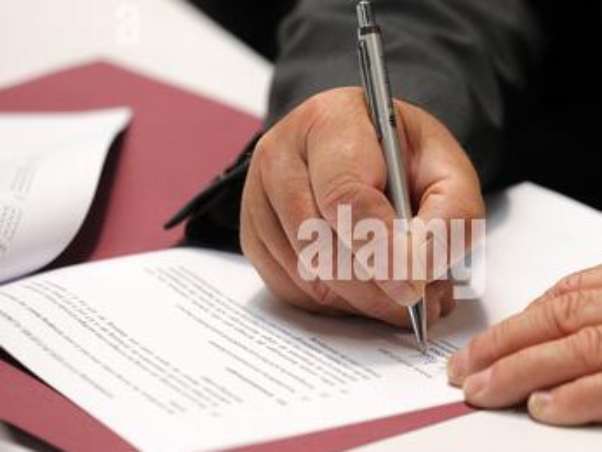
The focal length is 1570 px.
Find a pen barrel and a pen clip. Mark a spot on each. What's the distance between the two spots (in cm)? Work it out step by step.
Pen barrel: pixel (385, 120), depth ~ 58.7 cm
Pen clip: pixel (369, 87), depth ~ 59.2 cm
Difference in the image plane ~ 1.4 cm
Depth difference = 59.2 - 58.7 = 0.5 cm
Distance = sqrt(difference in the image plane**2 + depth difference**2) = sqrt(1.4**2 + 0.5**2) = 1.5 cm
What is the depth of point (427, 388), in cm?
55.6
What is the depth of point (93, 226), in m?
0.68
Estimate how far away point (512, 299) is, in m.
0.61
